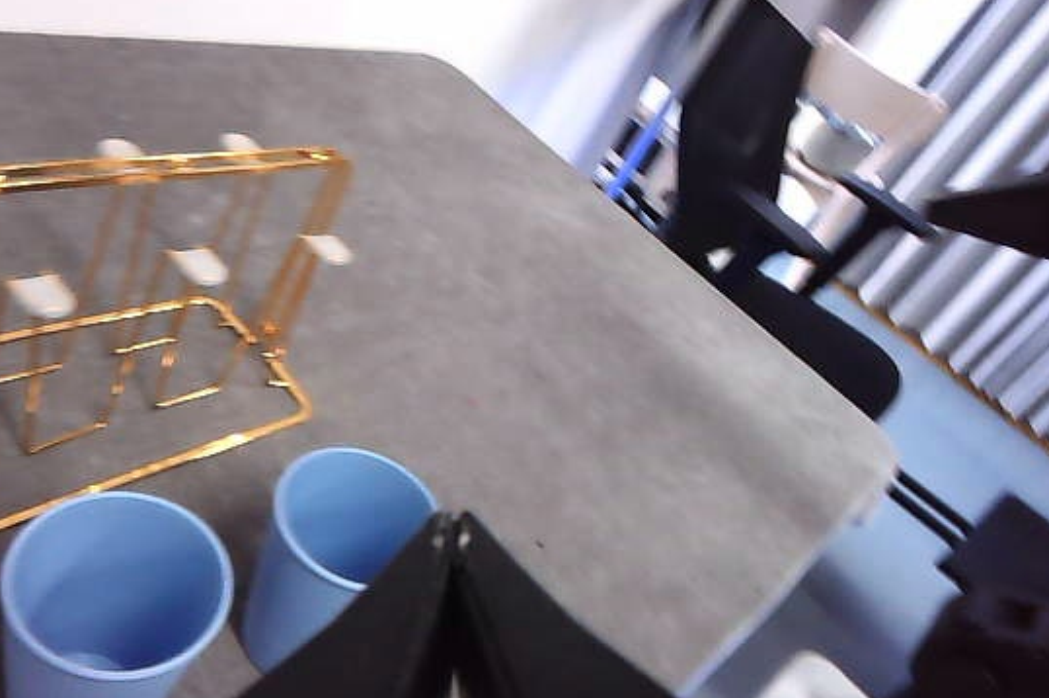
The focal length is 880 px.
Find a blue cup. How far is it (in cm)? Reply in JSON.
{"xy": [114, 581], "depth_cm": 39.2}
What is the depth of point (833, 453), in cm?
85.8
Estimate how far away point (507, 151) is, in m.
1.05
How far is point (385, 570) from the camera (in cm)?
11.0
